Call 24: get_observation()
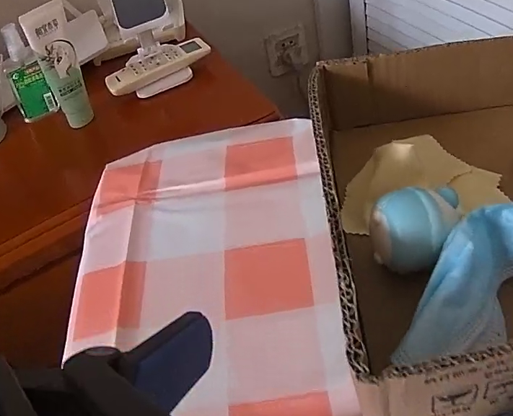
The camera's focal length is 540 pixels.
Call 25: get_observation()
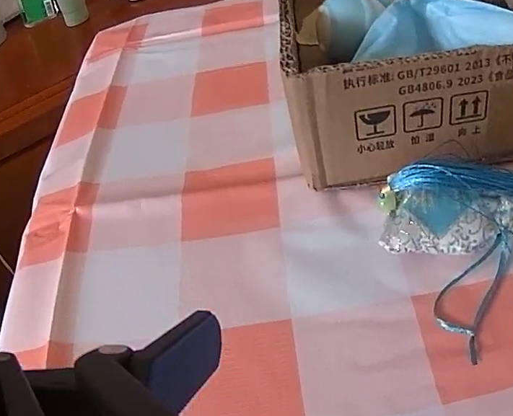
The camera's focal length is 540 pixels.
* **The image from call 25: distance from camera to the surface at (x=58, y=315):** 27 cm
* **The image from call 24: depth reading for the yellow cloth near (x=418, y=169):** 31 cm
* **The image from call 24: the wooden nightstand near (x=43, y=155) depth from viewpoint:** 60 cm
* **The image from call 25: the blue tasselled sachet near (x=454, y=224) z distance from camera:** 24 cm
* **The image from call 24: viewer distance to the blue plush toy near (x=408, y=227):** 26 cm
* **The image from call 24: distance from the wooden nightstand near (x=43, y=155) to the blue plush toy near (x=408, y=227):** 48 cm
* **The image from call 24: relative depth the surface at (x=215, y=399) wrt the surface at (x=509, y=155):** -7 cm
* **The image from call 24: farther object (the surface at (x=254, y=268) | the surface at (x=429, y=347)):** The surface at (x=254, y=268)
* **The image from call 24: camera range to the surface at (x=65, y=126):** 63 cm
